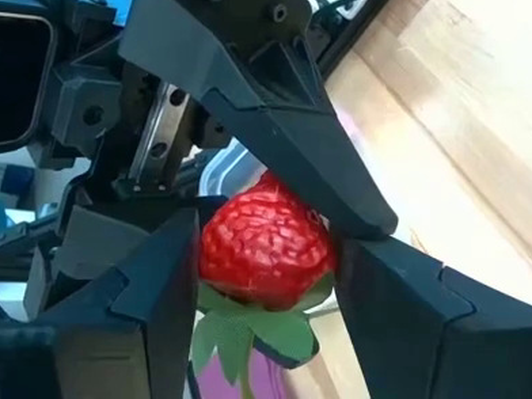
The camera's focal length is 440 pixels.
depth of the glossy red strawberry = 3 inches
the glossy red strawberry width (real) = 1 inch
